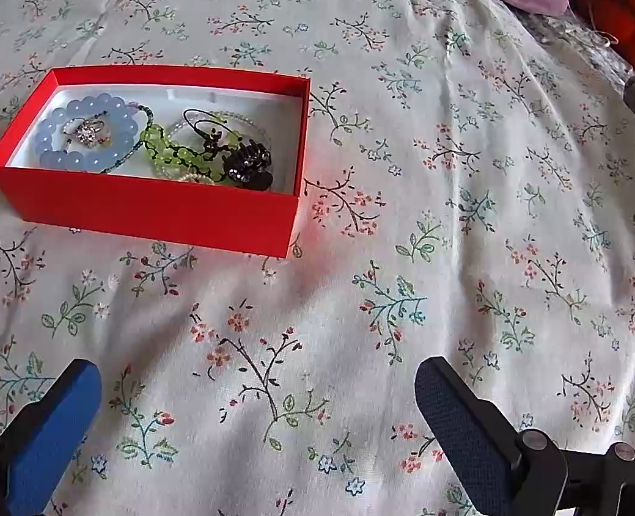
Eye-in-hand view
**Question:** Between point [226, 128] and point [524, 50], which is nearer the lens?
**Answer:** point [226, 128]

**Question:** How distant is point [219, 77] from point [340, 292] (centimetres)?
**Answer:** 14.6

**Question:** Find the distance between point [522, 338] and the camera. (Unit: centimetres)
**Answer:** 20.7

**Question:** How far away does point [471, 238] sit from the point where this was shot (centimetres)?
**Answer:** 24.3

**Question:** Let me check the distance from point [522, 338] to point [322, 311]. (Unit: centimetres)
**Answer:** 12.9

